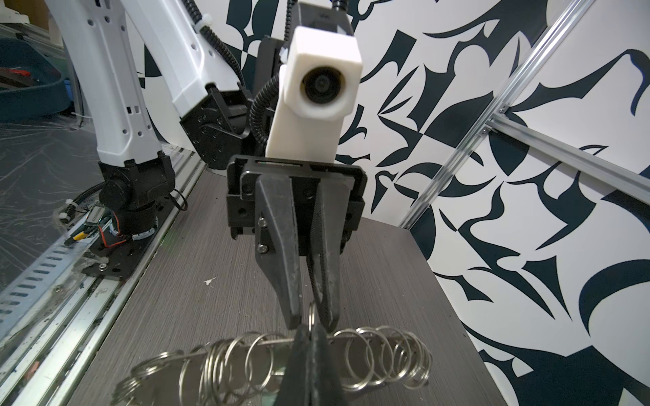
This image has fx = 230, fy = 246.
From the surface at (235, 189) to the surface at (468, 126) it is 77.6 cm.
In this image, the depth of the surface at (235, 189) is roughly 16.3 cm.
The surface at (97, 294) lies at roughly 32.6 cm from the camera.
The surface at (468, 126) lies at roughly 68.7 cm from the camera.
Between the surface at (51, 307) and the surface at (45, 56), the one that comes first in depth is the surface at (51, 307).
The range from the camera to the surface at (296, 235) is 12.6 cm.
